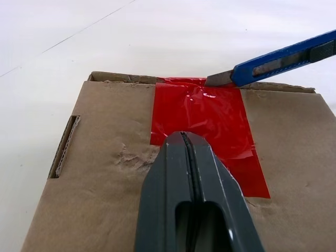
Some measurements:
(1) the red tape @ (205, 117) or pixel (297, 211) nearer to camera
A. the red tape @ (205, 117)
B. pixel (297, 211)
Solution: B
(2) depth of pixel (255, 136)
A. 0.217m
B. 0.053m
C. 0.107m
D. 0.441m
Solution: C
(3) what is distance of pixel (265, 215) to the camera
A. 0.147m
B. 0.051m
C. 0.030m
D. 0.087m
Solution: D
